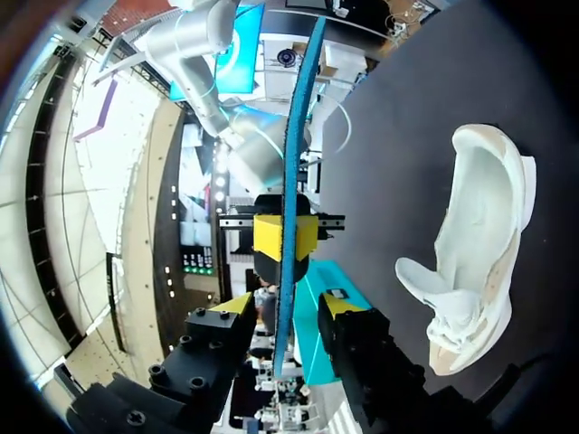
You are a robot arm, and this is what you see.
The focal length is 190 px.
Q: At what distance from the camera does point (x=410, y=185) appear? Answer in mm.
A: 311 mm.
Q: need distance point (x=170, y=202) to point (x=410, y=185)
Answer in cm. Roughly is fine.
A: 632 cm.
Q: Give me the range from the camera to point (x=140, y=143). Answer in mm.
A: 3820 mm.
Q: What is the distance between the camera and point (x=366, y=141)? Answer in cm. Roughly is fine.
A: 48 cm.
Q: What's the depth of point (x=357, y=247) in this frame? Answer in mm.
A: 538 mm.
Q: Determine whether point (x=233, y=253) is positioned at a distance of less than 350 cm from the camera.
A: No.
